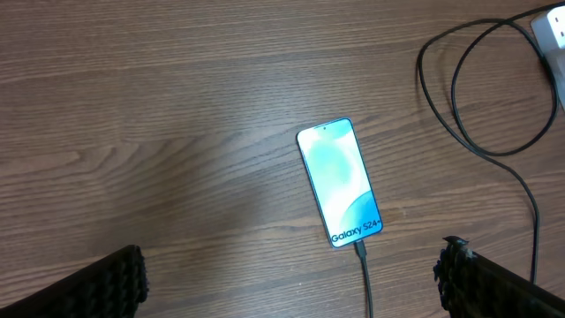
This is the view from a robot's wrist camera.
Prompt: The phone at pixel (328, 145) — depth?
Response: 369 mm

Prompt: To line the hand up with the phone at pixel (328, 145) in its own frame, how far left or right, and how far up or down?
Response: 58 mm right, then 74 mm down

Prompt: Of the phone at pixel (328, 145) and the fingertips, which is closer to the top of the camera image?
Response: the phone at pixel (328, 145)

